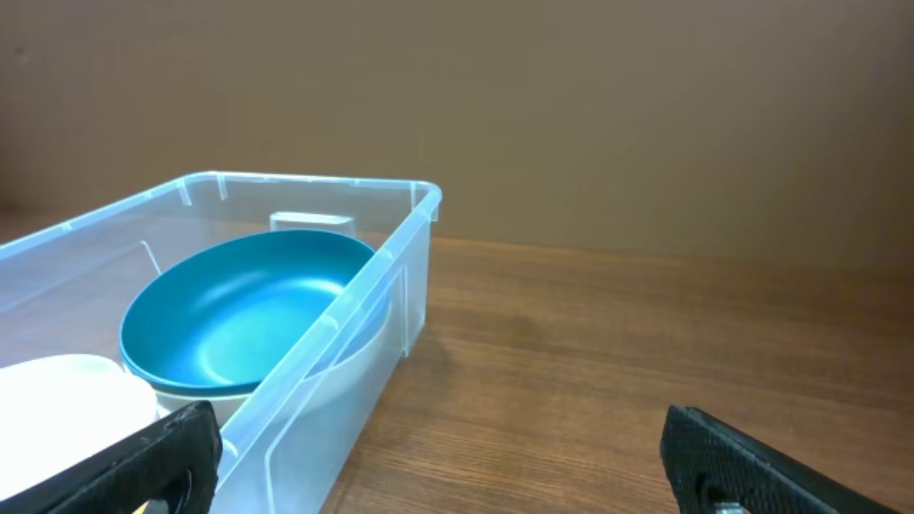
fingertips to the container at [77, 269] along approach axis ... 9.9 inches.
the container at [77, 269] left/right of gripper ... Left.
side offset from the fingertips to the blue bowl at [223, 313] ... 8.2 inches left.
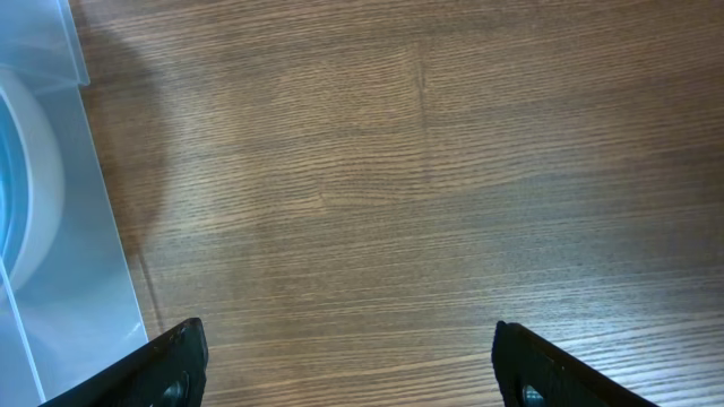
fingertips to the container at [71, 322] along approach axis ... 5.2 inches.
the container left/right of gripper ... Left.
